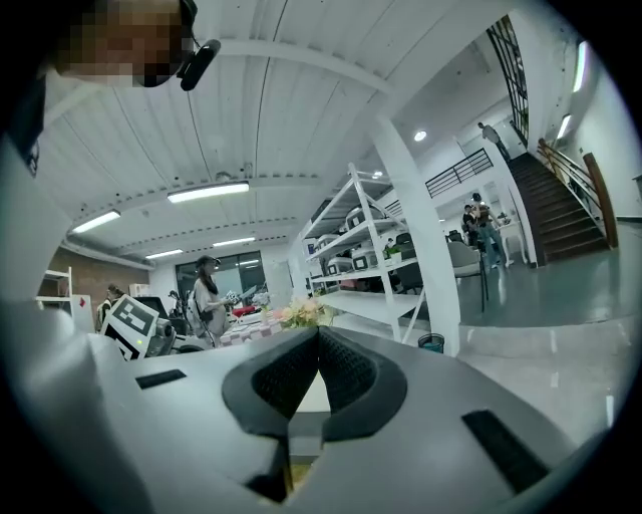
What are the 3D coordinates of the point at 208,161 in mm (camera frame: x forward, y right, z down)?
(1588, -1548, -1263)

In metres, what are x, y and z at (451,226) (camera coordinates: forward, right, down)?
(5.945, 6.313, -1.318)

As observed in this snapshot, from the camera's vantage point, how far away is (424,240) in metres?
1.230

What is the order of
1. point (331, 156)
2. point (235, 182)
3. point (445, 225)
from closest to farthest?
point (235, 182) → point (331, 156) → point (445, 225)

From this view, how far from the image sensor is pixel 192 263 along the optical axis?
15.690 ft

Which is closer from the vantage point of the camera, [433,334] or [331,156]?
[433,334]

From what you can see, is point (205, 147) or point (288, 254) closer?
point (205, 147)

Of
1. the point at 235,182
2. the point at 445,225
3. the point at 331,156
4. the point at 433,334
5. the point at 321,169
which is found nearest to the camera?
the point at 433,334

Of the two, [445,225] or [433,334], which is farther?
[445,225]

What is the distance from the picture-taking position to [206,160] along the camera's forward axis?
1.557 m

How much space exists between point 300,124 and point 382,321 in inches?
92.02

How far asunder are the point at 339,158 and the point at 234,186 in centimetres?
163.6

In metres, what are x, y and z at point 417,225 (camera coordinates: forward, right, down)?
(1.259, 0.895, -0.262)

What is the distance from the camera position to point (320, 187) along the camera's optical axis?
277.8 cm

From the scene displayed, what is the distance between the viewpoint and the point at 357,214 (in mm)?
1505

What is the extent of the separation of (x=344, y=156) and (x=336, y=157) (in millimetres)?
218

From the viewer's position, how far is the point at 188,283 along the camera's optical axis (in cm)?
455.7

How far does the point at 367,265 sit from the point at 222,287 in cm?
540.9

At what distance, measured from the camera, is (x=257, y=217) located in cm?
374.5

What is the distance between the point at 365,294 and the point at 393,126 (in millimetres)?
2298

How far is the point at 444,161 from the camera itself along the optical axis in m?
4.687

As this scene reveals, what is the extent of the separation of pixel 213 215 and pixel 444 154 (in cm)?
846.3

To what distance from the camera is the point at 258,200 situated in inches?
117.25
